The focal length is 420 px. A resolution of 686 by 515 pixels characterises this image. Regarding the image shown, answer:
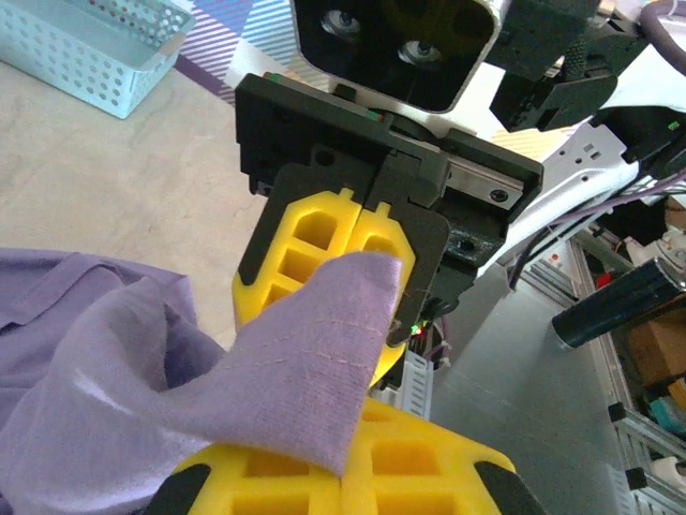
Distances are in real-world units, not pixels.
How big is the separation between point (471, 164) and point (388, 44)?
0.051m

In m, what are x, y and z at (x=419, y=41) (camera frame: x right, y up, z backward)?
(0.019, 0.051, -0.097)

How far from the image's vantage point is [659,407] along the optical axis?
2304 millimetres

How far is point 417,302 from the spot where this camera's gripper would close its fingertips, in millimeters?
38

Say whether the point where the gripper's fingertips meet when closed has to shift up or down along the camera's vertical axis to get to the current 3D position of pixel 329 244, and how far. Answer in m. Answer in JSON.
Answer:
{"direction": "up", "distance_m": 0.039}

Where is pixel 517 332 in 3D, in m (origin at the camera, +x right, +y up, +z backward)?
(0.311, -0.126, -0.722)

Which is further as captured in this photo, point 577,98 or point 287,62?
point 287,62

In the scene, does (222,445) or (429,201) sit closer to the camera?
(222,445)

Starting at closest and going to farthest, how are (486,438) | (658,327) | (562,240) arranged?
(486,438) < (562,240) < (658,327)

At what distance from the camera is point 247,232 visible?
0.543m

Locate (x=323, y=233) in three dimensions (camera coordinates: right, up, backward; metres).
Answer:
(-0.004, 0.007, -0.121)

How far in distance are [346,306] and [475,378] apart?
58.0 centimetres

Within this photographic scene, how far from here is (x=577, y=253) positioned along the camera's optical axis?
1.088 meters

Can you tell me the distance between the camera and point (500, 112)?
0.700ft

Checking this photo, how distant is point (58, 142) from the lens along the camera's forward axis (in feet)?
1.559

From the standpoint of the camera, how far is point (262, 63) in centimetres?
71.2

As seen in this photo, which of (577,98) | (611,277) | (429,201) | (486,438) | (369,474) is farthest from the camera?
(611,277)

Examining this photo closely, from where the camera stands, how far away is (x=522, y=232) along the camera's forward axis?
428 mm

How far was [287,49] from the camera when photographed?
0.689 meters

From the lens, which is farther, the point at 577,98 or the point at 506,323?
the point at 506,323

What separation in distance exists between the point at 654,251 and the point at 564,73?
1.310 metres

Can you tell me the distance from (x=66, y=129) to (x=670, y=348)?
3258mm

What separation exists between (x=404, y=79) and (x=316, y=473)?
95mm

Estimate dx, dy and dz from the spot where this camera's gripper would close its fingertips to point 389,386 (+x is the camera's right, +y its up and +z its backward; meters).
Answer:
(0.063, -0.119, -0.417)

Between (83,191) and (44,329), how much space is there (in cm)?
18.2

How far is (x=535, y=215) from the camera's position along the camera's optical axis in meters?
0.418

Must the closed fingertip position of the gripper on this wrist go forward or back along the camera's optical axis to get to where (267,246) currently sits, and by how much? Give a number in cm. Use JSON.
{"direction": "forward", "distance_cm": 2.3}
